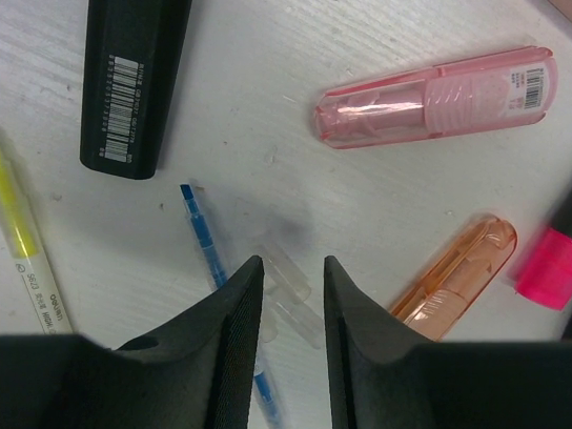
Input: What's the depth to the thin blue pen at (x=207, y=243), in centimetres? Tell me briefly.
Output: Estimated at 15.9 centimetres.
Input: How far away does the black highlighter at (x=136, y=59) sit from the point where this was shot, in centimetres? Tell me briefly.
Output: About 12.1 centimetres from the camera.
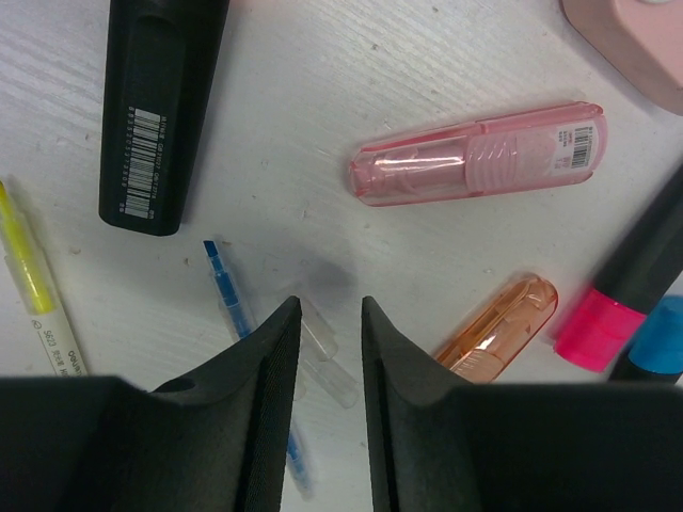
Input: What's the depth to the thin blue pen at (x=227, y=305), in centimetres? Tell me briefly.
Output: Estimated at 15.3 centimetres.
Input: How far away does the black highlighter at (x=160, y=106) sit from the point where this was shot, in centimetres? Tell me briefly.
Output: About 11.1 centimetres from the camera.
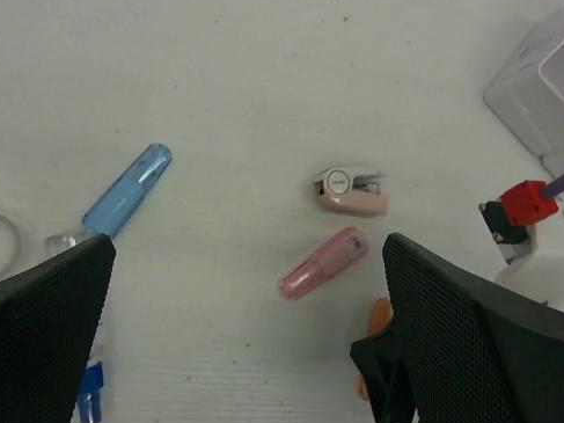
Input: What's the depth to the surface at (x=20, y=400), in centimetres? Tell me briefly.
Output: Estimated at 9.4 centimetres.
Input: How far away does the blue cap at (x=129, y=189) sit from the point where this was shot, in centimetres? Tell me briefly.
Output: About 33.1 centimetres from the camera.
